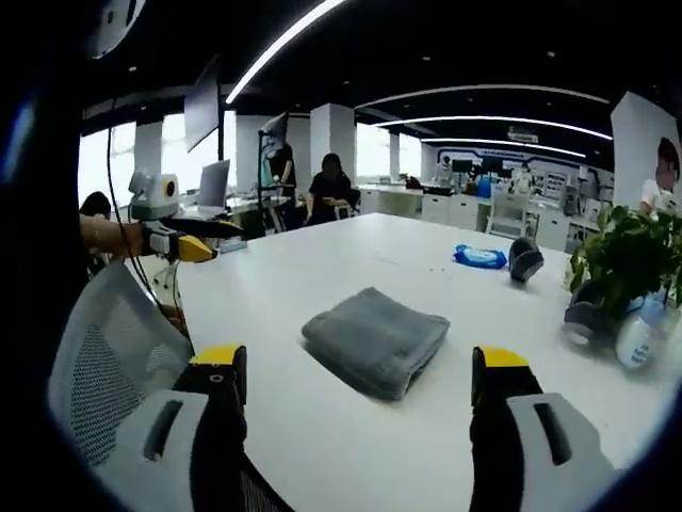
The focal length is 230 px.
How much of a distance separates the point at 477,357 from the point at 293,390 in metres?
0.248

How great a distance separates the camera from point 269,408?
8.46 inches

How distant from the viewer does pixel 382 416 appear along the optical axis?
21.2cm

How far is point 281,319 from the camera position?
40.0 centimetres

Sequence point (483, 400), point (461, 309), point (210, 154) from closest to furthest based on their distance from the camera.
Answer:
point (483, 400) < point (461, 309) < point (210, 154)

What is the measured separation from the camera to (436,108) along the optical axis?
14.383 feet

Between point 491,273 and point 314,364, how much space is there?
0.545 metres

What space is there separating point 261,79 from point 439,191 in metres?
3.512

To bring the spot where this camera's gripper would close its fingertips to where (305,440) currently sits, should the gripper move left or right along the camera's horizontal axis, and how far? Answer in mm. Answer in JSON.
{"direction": "left", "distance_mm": 64}

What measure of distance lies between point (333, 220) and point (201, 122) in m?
1.788

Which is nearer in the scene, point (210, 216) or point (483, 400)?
point (483, 400)

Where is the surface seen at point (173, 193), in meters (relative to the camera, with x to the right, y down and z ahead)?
(-0.265, -0.081, 0.246)

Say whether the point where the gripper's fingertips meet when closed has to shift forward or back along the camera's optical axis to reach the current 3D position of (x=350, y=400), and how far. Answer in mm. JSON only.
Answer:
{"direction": "forward", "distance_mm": 110}

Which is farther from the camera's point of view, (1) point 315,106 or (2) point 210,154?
(1) point 315,106

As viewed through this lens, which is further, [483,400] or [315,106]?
[315,106]

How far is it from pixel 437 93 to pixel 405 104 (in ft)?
3.386

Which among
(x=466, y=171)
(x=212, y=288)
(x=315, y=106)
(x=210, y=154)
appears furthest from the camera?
(x=466, y=171)

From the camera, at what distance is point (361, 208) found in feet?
12.606

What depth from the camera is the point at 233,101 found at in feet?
11.483

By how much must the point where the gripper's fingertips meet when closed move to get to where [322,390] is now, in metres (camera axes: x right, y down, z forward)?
(-0.052, 0.131, 0.123)

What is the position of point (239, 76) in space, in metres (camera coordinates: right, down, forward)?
(-1.891, -2.853, 2.555)

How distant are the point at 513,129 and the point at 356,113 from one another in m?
4.376

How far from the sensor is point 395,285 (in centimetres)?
53.5

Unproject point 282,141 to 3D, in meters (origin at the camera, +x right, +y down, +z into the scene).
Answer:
(-0.637, -0.970, 1.810)

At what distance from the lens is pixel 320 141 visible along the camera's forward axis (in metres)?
4.452

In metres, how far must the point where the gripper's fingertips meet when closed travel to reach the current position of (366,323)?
0.214

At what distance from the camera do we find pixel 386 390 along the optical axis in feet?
0.776
